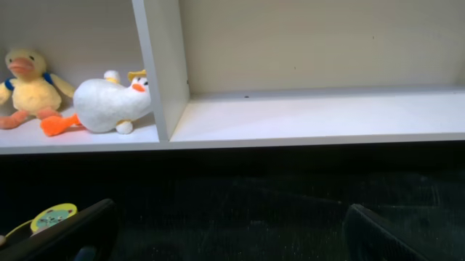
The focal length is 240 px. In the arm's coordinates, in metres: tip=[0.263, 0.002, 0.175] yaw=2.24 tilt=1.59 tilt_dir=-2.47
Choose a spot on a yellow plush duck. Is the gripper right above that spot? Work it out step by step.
Yellow plush duck: pixel (36, 96)
Spot straight below the gripper: below the picture
Error right in the picture ~ -0.325 m
Error up in the picture ~ 0.287 m
Picture right, in the arm's axes = (cos(yaw), sin(yaw)) = (cos(2.24), sin(2.24)) = (-0.620, 0.784)
Picture up, in the arm's axes = (-sin(yaw), cos(yaw)) = (-0.784, -0.620)
Move = error right * picture right + error up * picture up = -0.325 * (-0.620, 0.784) + 0.287 * (-0.784, -0.620) = (-0.024, -0.433) m
Goal = tip + move = (0.263, 0.002) + (-0.024, -0.433) = (0.239, -0.431) m
Length of the move = sqrt((-0.024)**2 + (-0.433)**2) = 0.434 m
Lined up (within 0.02 m)? 0.434 >= 0.02, so no
